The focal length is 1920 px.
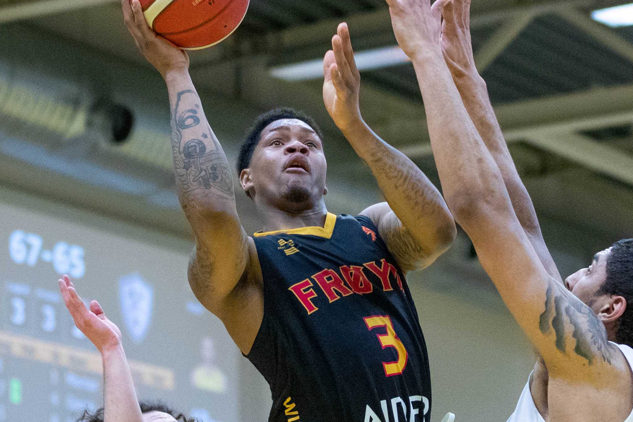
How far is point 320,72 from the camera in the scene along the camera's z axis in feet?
50.5

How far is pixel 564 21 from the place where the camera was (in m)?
16.3

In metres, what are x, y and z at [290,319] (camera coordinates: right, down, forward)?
(-0.07, 0.30, 5.27)

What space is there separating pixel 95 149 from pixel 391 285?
8.88 metres

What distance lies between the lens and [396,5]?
501 cm

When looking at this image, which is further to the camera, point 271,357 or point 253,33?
point 253,33

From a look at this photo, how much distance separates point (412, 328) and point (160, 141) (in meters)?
9.27

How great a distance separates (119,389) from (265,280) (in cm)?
54

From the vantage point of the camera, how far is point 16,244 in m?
14.4

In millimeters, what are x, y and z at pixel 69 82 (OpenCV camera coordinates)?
(-1781, -924, 13910)

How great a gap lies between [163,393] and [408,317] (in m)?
9.79

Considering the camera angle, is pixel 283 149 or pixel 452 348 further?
pixel 452 348

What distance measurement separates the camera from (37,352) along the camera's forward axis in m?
14.3

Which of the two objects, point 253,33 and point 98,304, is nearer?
point 98,304

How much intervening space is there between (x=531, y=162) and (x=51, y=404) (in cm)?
687

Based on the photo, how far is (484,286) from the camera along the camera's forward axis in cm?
1779

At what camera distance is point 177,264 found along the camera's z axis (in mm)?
15857

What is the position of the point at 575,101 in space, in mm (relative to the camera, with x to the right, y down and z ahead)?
(2190, -926, 16280)

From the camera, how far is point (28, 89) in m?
13.6

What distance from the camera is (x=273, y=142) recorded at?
18.3 feet

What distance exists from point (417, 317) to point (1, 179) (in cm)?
1017

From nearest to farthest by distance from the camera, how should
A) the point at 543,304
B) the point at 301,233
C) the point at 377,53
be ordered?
1. the point at 543,304
2. the point at 301,233
3. the point at 377,53

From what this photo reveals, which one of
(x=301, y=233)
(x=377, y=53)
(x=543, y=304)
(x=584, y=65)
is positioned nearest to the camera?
(x=543, y=304)
